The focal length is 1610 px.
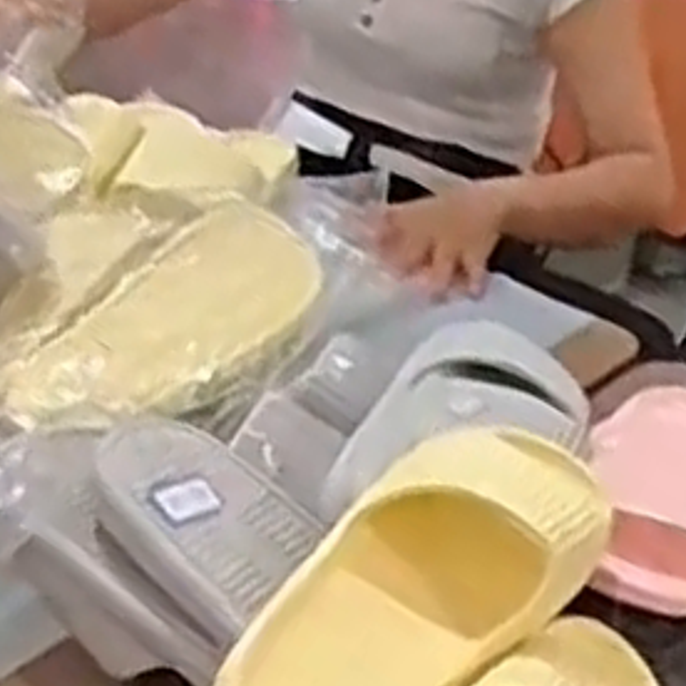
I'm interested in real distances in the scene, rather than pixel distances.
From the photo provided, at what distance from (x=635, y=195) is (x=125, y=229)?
53.8 centimetres

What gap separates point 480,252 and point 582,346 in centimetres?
18.5

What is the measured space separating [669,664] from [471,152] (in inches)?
32.12

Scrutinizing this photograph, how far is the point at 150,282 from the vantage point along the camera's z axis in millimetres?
992

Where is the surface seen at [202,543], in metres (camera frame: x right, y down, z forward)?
(-0.067, 0.096, 0.765)

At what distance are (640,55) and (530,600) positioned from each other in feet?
2.93

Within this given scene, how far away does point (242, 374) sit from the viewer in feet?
3.12

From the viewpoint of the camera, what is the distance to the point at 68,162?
1.18 m

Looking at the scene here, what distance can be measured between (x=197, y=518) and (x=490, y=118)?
0.89m

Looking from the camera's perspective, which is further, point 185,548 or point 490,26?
point 490,26

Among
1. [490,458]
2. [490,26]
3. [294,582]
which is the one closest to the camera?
[294,582]

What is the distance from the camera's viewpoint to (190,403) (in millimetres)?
939

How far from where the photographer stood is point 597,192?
1.40 metres

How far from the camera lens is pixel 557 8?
1.47m

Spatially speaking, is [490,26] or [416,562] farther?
[490,26]

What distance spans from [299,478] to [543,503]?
0.620ft

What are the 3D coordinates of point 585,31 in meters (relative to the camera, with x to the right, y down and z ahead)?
(0.222, -0.285, 1.484)

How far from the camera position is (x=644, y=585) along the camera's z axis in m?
0.85

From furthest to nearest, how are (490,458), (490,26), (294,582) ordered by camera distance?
1. (490,26)
2. (490,458)
3. (294,582)

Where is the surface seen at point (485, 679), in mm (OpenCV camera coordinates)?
(63, 148, 700)

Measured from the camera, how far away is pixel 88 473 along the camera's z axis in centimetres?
78.1

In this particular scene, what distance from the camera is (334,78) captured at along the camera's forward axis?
1573mm
